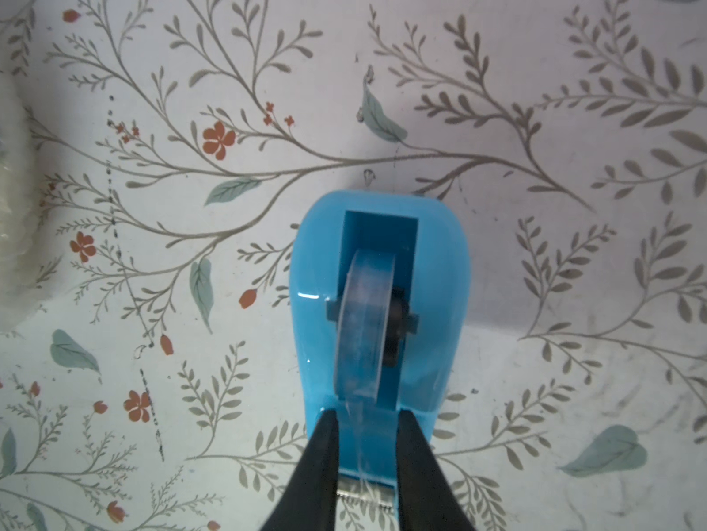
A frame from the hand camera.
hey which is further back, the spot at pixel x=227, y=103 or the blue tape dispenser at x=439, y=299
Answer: the spot at pixel x=227, y=103
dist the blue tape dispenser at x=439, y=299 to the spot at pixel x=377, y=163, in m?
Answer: Looks like 0.065 m.
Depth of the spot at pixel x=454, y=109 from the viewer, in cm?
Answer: That's 11.6 cm.
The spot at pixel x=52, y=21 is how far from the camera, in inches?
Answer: Somewhere near 5.9 in.
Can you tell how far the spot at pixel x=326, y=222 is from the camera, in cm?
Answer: 8.7 cm, roughly.
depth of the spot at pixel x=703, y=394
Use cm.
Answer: It's roughly 10.7 cm from the lens.
